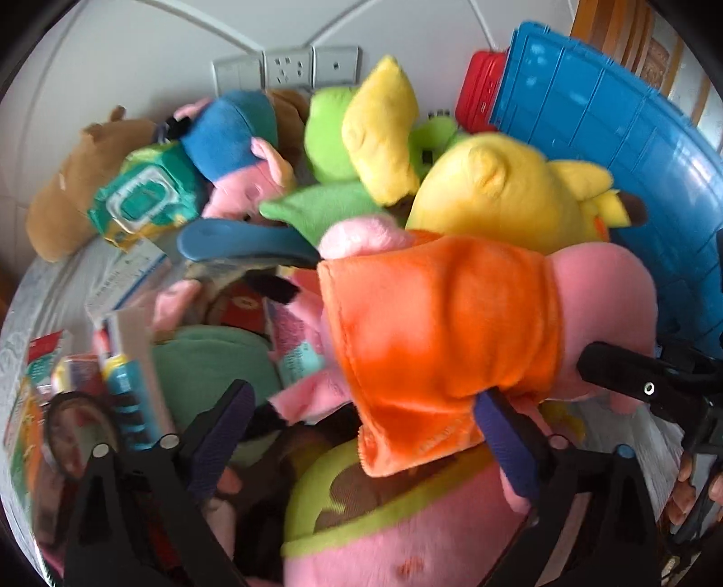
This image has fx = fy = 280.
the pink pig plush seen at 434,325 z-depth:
87 mm
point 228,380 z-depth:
137 mm
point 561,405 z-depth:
199 mm
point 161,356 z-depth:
127 mm
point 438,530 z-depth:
77 mm
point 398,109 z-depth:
162 mm
